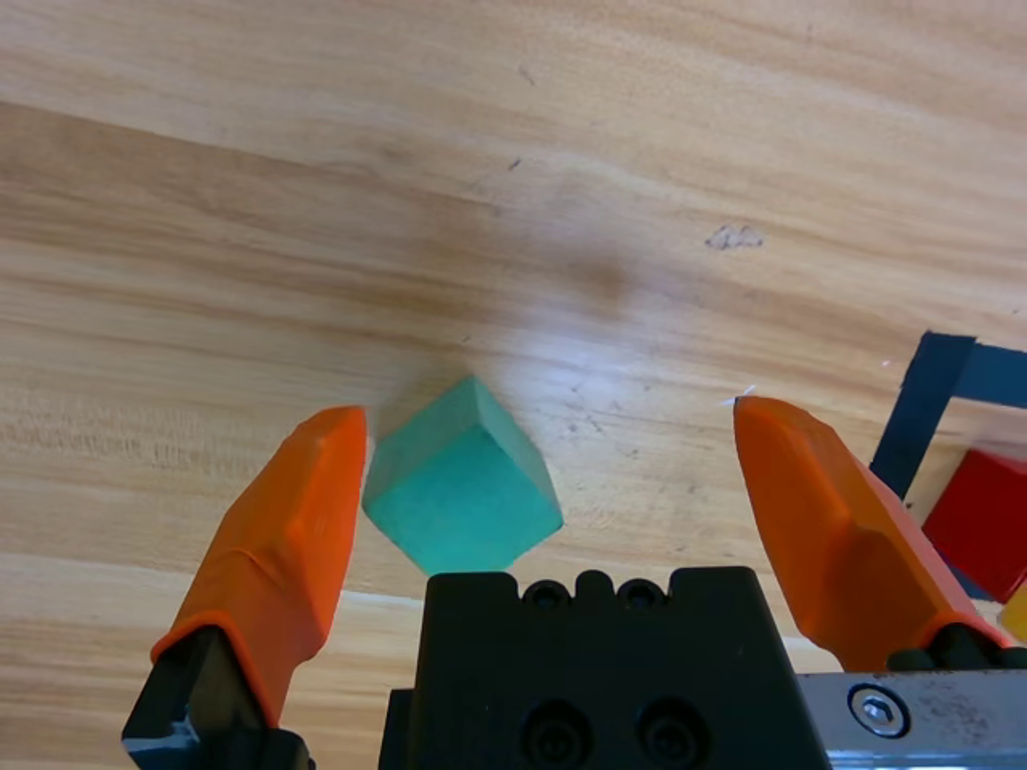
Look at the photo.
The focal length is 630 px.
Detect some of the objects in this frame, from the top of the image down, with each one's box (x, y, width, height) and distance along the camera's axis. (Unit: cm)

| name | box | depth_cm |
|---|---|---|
| green cube | [363, 377, 200, 197] | 16.8 |
| red cube | [923, 449, 104, 154] | 22.0 |

